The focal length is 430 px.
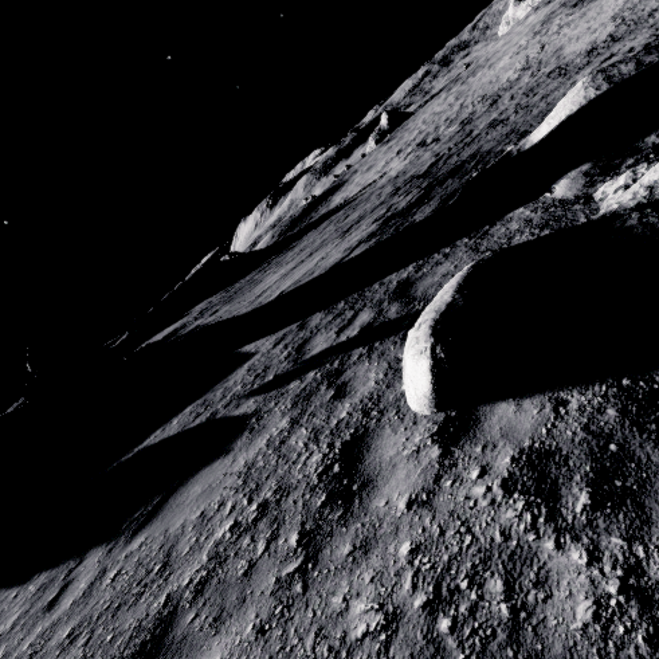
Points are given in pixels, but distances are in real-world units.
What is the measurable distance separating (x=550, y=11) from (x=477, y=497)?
76.1 m

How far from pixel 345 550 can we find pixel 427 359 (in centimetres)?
151

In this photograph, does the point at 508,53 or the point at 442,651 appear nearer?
the point at 442,651

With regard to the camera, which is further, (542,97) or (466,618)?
(542,97)

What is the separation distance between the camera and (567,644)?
1861 mm

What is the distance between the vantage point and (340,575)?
2.86m

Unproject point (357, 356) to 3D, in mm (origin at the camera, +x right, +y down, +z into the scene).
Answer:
(368, 353, 5913)

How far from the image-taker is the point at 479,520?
2599 mm

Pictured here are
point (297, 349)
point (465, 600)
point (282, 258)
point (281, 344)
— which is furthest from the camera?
point (282, 258)

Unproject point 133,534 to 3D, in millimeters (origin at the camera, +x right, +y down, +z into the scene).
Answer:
(-2432, 2520, 5319)

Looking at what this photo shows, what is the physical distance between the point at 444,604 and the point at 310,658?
0.84 meters

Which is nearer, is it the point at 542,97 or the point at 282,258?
the point at 542,97

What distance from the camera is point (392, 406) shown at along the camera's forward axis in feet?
14.0

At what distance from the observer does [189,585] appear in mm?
3739

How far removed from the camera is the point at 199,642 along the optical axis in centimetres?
310

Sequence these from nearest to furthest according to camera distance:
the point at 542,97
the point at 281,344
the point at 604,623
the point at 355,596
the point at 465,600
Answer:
the point at 604,623, the point at 465,600, the point at 355,596, the point at 281,344, the point at 542,97

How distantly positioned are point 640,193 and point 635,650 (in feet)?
12.9

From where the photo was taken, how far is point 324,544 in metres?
3.19

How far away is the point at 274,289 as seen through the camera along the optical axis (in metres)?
18.1

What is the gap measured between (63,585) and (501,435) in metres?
5.53

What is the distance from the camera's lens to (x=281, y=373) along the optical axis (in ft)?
23.9

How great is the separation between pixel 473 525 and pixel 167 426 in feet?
24.9

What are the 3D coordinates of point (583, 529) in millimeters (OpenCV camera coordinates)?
(1235, 973, 2212)
